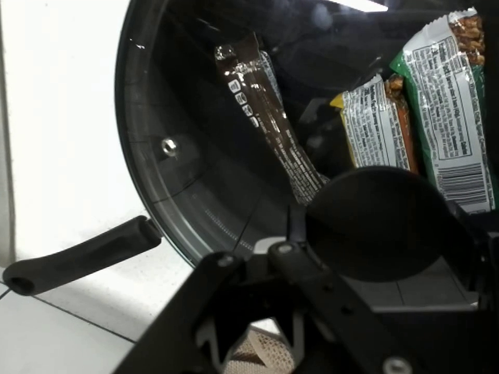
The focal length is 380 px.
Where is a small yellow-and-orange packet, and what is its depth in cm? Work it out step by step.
Pixel: (375, 124)
Opposite edges: (346, 133), (409, 122)
Apparent span = sqrt((409 - 346)**2 + (133 - 122)**2) = 64 px
Physical span ~ 3.9 cm
Distance from the camera = focal length * physical span / apparent span = 380 * 3.9 / 64 = 23.2 cm
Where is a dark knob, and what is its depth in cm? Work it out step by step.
Pixel: (377, 224)
Opposite edges: (353, 170), (408, 276)
Apparent span = sqrt((408 - 353)**2 + (276 - 170)**2) = 119 px
Physical span ~ 5.1 cm
Distance from the camera = focal length * physical span / apparent span = 380 * 5.1 / 119 = 16.3 cm
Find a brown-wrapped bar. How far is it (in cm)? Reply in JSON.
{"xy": [273, 114], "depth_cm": 24.5}
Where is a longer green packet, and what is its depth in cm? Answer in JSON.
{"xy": [450, 114], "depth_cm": 22.0}
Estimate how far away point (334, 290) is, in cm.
9.3
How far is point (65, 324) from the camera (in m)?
0.47
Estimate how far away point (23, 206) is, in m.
0.40
